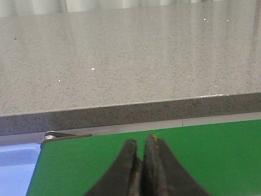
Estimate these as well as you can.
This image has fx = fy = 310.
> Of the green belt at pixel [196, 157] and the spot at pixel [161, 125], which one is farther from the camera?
The spot at pixel [161, 125]
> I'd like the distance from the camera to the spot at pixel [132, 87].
~56.8cm
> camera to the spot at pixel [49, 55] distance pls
~74.3cm
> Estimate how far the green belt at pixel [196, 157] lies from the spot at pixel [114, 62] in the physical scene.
~32.3cm
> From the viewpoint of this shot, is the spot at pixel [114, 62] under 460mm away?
Nope
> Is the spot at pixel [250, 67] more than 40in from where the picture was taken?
Nope
